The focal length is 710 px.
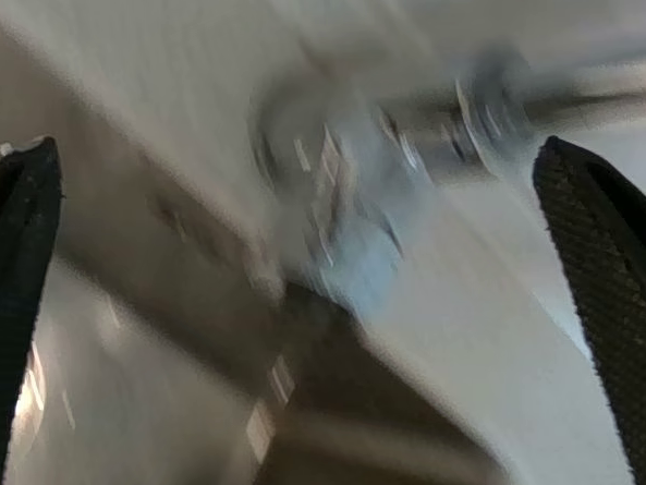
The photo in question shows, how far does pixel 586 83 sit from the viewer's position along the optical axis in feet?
0.726

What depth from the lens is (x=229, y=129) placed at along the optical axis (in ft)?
1.073

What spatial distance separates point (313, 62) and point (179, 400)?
315 mm

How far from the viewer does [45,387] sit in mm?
485

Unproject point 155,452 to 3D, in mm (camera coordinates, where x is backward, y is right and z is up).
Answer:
(-543, -129, -160)

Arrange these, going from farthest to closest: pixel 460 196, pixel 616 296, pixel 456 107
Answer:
pixel 460 196
pixel 456 107
pixel 616 296

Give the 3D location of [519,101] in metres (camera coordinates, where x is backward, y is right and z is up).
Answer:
(-0.236, 0.063, 0.046)

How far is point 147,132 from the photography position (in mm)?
304

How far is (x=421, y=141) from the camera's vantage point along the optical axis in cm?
26.4

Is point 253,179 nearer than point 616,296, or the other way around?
point 616,296

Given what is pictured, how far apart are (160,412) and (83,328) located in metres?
0.094

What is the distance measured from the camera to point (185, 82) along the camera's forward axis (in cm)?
31.3

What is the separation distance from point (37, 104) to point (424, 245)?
23.7cm

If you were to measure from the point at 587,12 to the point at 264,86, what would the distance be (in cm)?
14.3

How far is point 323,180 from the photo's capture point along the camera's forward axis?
26.8 cm

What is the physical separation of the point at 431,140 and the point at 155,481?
394mm

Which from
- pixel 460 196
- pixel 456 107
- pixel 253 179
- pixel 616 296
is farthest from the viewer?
pixel 460 196

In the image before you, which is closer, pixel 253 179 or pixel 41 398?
pixel 253 179

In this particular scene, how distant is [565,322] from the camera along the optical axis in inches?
21.31

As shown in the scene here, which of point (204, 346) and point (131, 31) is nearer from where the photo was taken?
point (131, 31)

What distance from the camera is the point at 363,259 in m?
0.266

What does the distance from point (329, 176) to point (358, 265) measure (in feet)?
0.114

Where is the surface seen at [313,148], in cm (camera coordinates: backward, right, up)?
(-27.9, -0.5, 3.7)
